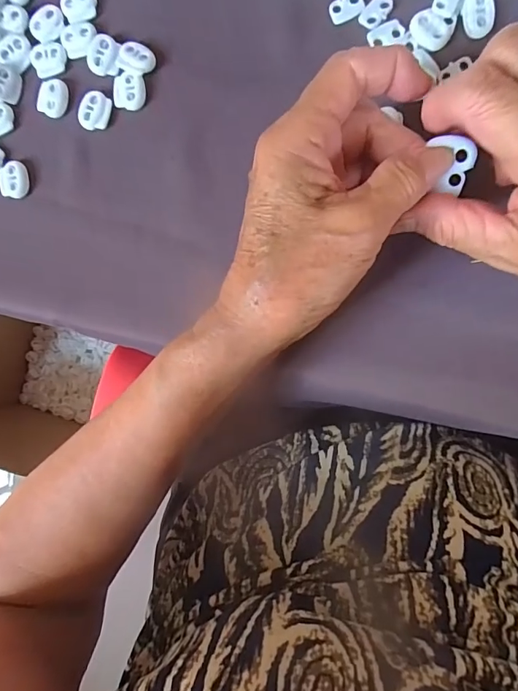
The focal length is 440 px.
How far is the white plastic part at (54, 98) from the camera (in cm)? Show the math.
Endpoints: (53, 78), (53, 119)
Real span ≈ 2.5 cm
Apparent span = 119 − 78 = 41 px
Distance = focal length × real span / apparent span = 440 × 2.5 / 41 = 26.8 cm
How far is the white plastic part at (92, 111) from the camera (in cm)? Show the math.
Endpoints: (94, 90), (94, 131)
Real span ≈ 2.4 cm
Apparent span = 131 − 90 = 41 px
Distance = focal length × real span / apparent span = 440 × 2.4 / 41 = 25.8 cm
